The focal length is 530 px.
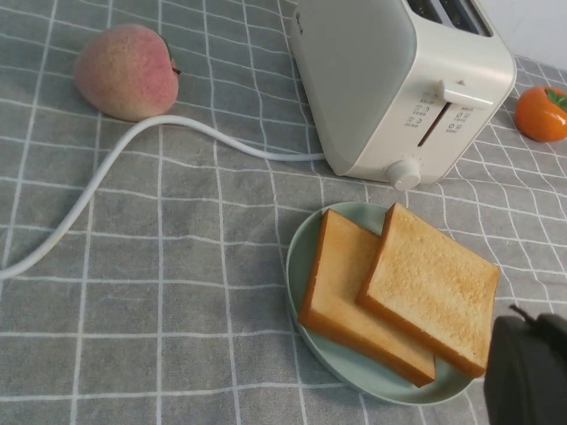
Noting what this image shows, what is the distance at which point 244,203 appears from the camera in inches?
17.73

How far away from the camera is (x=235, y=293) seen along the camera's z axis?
15.61 inches

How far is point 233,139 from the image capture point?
0.481 meters

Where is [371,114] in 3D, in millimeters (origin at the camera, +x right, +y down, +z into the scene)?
(74, -82, 443)

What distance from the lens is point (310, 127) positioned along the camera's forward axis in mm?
552

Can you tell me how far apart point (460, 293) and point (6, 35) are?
0.421 meters

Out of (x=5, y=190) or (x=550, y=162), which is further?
(x=550, y=162)

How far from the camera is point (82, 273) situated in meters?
0.360

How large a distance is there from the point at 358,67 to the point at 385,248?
0.532ft

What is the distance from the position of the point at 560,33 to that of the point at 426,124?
0.559 m

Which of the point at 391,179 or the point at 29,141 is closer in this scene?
the point at 29,141

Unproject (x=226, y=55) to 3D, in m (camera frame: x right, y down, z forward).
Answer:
(-0.059, -0.163, 0.561)

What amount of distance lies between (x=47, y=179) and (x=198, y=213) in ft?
0.354

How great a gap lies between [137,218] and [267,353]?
0.137m

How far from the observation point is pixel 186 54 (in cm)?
53.4

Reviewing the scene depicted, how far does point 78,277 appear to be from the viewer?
1.172 feet

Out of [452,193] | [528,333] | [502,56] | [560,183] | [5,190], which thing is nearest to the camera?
[528,333]

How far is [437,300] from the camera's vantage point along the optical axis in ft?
1.328

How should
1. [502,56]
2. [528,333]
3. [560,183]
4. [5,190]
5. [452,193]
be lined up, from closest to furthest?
[528,333] < [5,190] < [502,56] < [452,193] < [560,183]

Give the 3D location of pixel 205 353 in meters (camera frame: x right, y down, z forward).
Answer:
(-0.052, 0.095, 0.361)

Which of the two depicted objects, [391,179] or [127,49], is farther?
[391,179]

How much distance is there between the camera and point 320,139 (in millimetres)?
518

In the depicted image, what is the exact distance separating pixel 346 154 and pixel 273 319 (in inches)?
6.53
